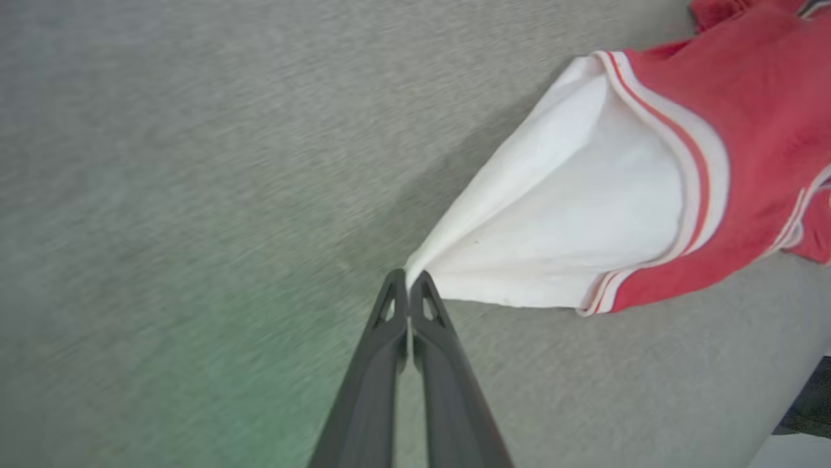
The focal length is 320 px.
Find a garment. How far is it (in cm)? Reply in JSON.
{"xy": [585, 220], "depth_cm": 14.8}
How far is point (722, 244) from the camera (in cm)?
17.9
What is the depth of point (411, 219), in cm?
14.6
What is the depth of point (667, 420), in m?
0.17
